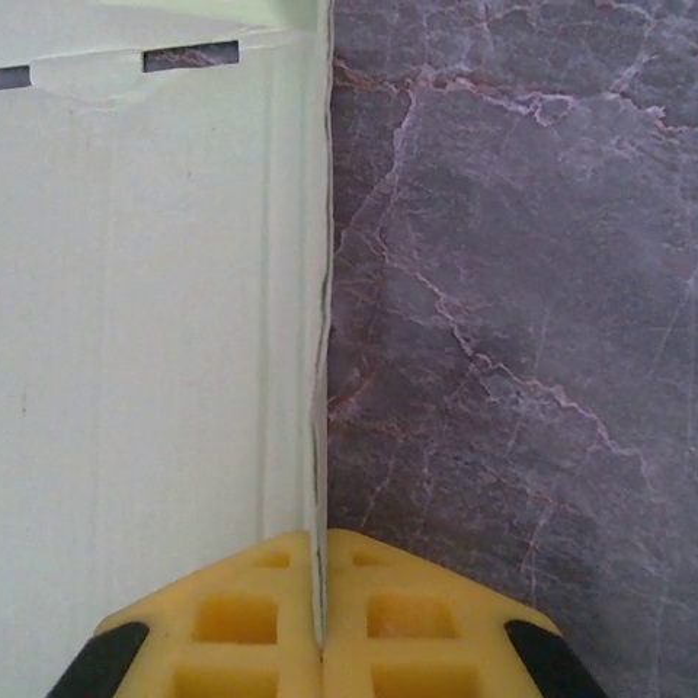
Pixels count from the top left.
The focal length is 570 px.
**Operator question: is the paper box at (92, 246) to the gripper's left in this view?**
Yes.

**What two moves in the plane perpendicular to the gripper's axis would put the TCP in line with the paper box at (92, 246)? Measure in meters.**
left by 0.045, then up by 0.042

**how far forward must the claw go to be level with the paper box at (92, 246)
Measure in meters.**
0.037

